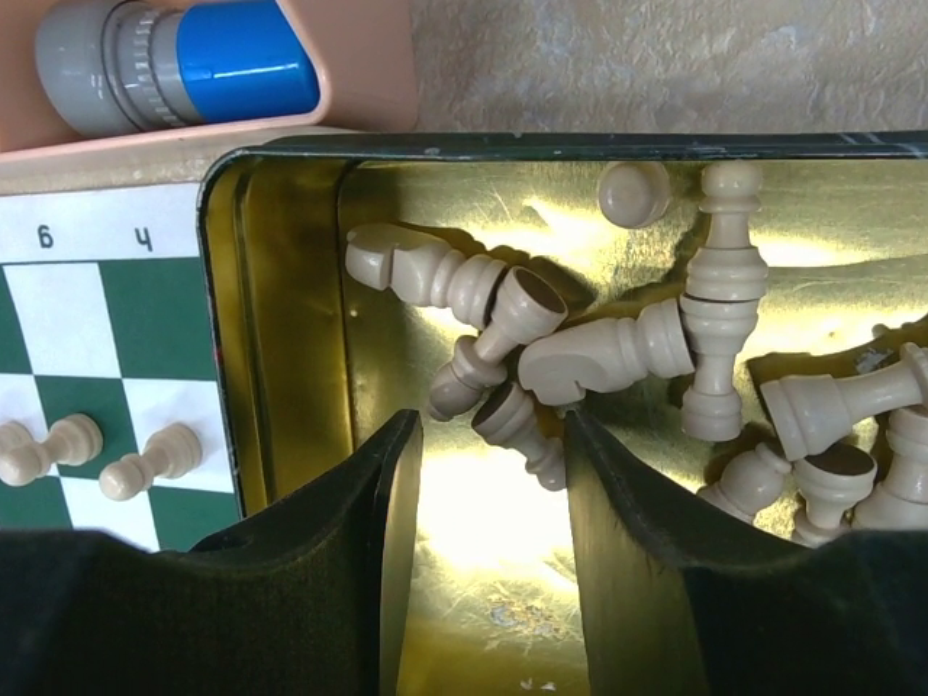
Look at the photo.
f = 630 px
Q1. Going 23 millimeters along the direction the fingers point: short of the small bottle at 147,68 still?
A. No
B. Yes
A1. B. Yes

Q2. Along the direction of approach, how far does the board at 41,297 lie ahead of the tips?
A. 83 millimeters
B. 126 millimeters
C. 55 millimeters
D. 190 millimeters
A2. C. 55 millimeters

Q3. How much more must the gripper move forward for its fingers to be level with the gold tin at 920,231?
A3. 18 millimeters

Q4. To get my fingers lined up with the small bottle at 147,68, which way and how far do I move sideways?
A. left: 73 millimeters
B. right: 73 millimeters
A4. A. left: 73 millimeters

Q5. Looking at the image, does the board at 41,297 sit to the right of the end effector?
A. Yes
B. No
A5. B. No

